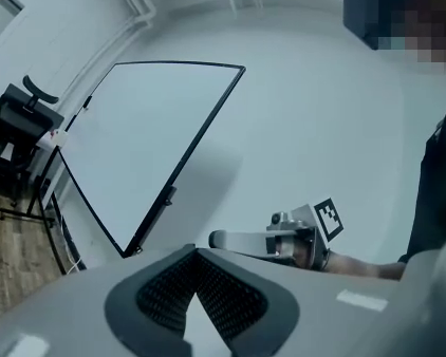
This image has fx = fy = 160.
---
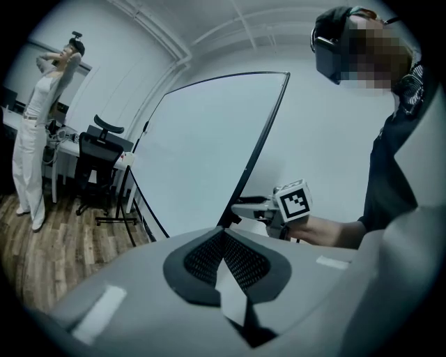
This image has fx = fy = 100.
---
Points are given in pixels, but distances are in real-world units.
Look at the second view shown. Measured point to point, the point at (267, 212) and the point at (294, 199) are 3 inches apart.
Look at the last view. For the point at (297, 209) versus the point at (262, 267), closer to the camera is the point at (262, 267).
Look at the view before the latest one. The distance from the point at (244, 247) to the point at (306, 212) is 4 inches.
